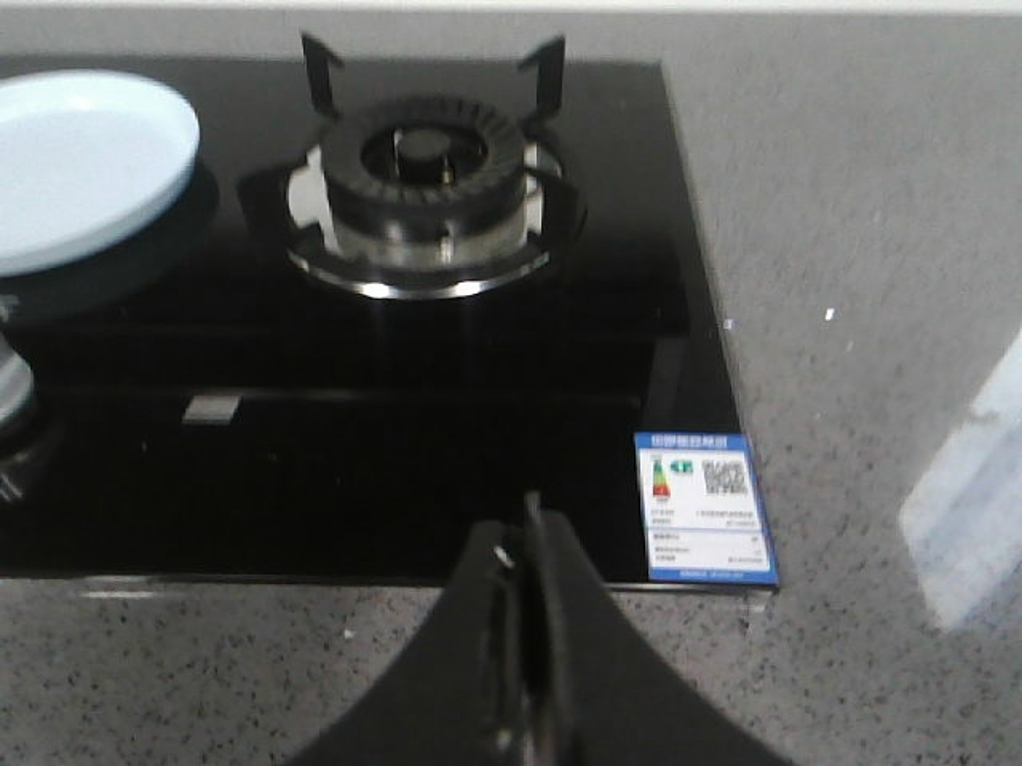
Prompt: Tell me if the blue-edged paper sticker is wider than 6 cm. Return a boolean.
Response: false

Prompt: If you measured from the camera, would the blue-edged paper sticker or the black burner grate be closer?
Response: the blue-edged paper sticker

